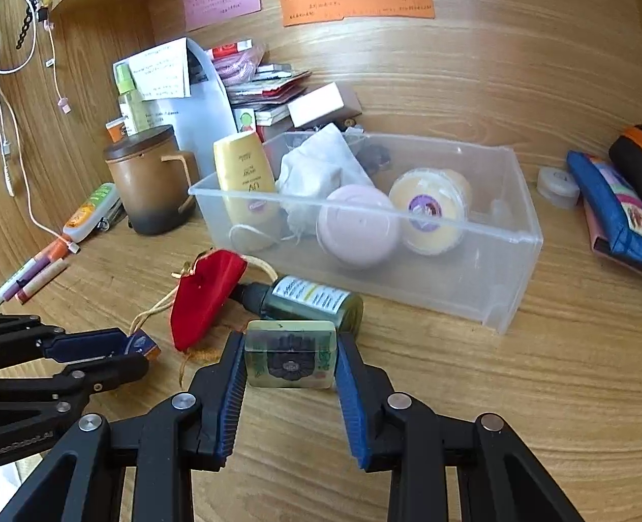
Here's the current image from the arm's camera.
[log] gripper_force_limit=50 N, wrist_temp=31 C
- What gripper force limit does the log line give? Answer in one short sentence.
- The gripper force limit is 50 N.
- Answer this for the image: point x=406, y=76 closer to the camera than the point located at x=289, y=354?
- no
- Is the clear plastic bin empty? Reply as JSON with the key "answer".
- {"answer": "no"}
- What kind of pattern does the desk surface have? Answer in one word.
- Woodgrain
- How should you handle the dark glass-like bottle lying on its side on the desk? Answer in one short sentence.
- Grip it gently around its body and keep it from rolling.
